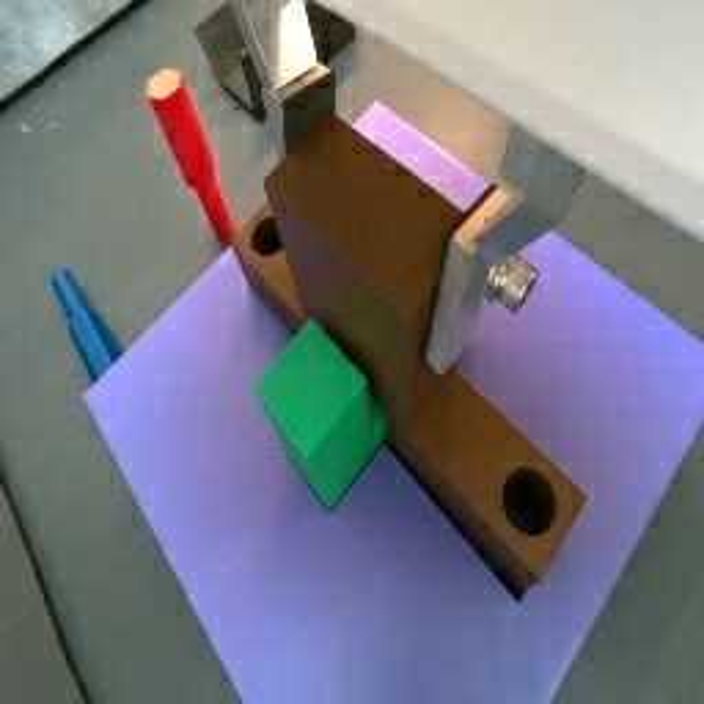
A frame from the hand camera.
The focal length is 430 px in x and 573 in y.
[INFO] the spot at column 100, row 416 distance to camera: 22.6 centimeters
[INFO] nearer the camera, the spot at column 177, row 551 or the spot at column 100, row 622: the spot at column 177, row 551
[INFO] Distance (the spot at column 28, row 430, the spot at column 100, row 622): 12.0 centimeters
